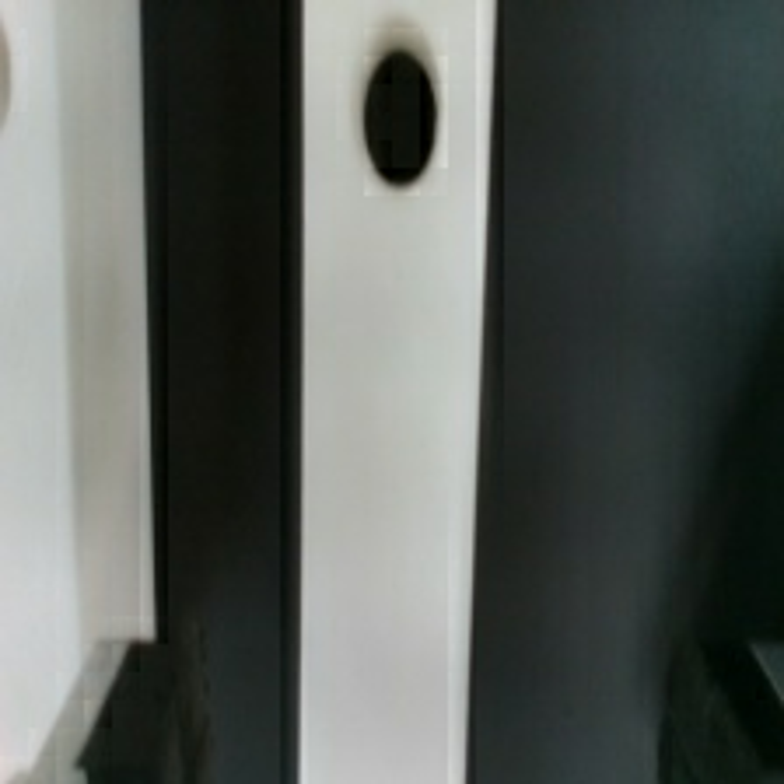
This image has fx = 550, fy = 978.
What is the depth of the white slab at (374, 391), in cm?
9.6
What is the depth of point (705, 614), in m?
0.127
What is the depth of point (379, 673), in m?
0.102
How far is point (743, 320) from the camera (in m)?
0.119
